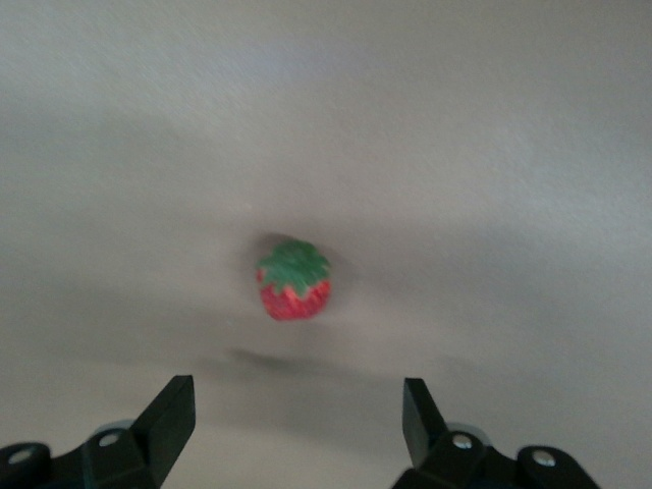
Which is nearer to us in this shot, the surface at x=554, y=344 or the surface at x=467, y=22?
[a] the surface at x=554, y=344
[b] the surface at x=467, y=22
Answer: b
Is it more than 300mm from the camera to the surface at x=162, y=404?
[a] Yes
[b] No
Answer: b
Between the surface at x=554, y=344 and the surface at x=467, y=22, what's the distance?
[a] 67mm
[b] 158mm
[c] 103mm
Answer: b
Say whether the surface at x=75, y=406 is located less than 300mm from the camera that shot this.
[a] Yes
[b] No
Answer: a
